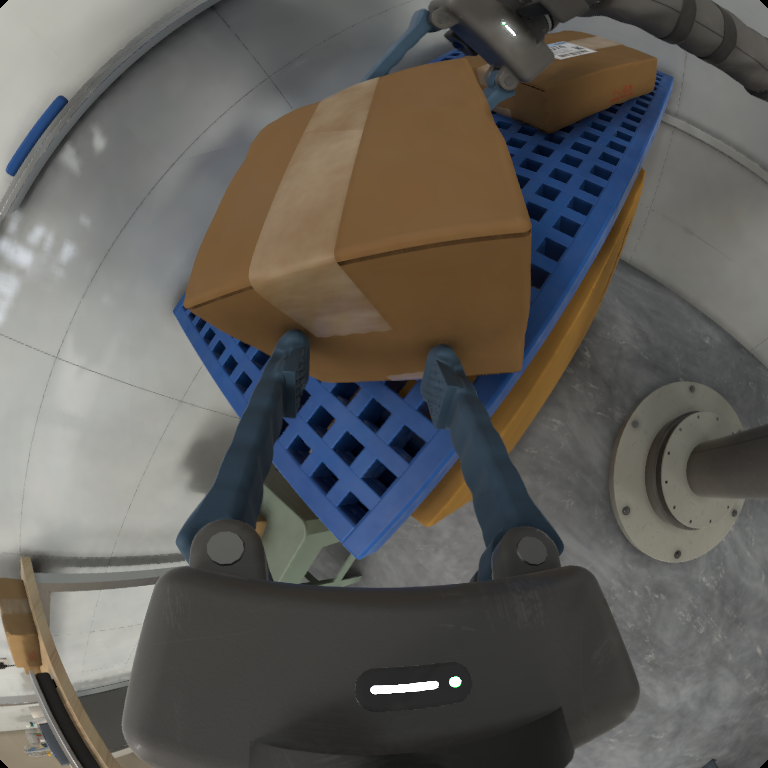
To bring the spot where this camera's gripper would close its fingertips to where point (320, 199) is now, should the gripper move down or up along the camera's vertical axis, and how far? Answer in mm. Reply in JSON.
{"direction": "up", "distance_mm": 65}

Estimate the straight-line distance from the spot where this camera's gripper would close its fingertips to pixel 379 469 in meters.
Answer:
0.143

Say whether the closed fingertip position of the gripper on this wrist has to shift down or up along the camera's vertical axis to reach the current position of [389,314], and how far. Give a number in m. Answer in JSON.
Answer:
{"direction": "up", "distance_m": 0.020}

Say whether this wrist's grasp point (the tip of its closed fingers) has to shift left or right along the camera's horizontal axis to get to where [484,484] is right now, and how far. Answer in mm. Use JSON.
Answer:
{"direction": "right", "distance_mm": 44}

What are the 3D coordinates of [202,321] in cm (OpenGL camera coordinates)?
(-27.6, 9.5, -43.3)

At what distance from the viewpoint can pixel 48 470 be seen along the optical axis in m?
0.387

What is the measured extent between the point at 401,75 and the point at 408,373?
204 mm

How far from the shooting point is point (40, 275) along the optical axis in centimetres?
26.3

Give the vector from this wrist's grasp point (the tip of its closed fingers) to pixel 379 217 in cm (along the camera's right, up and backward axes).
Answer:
(0.7, 4.7, 7.5)

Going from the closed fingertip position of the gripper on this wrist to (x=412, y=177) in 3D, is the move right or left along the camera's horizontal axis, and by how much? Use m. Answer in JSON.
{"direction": "right", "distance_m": 0.019}

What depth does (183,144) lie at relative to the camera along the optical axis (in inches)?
13.05

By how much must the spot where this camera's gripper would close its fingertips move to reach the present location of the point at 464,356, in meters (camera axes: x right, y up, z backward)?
(0.057, 0.006, -0.011)

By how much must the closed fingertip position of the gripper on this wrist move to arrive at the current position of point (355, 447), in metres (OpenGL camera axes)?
(-0.020, -0.075, -0.146)

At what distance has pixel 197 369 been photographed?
601 millimetres

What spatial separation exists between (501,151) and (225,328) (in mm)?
157

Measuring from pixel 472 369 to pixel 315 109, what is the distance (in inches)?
8.11

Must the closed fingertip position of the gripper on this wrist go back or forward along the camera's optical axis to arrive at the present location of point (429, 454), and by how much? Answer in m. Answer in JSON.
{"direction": "forward", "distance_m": 0.076}

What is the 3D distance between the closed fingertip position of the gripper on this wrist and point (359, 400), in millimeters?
116

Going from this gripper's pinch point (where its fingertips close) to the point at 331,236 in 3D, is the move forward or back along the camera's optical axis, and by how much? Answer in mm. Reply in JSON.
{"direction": "back", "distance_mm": 70}

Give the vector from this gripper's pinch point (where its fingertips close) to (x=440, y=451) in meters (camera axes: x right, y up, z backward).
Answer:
(0.054, -0.064, -0.073)
